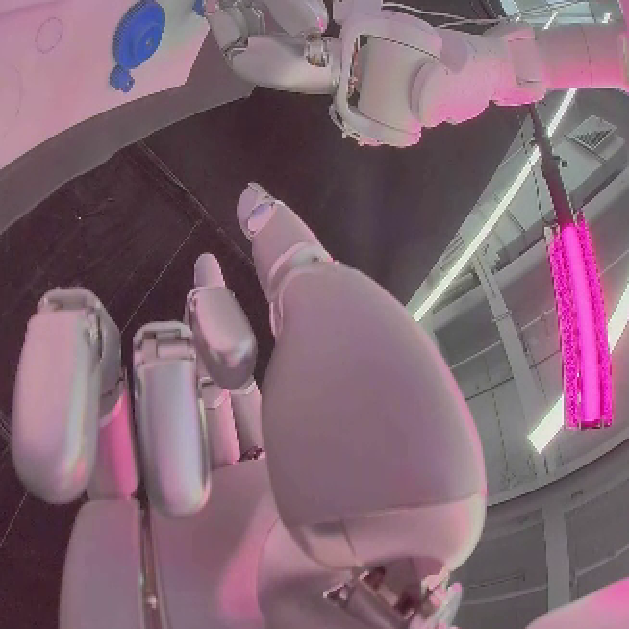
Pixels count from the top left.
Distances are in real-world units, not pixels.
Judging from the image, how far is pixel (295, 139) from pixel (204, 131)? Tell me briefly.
Close to 32.8 centimeters.
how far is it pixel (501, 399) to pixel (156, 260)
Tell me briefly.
Just about 299.3 centimeters.
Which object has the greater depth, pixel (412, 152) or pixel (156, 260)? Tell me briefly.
pixel (412, 152)
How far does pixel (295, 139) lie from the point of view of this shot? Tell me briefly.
The camera is 86.0 centimeters from pixel (295, 139).
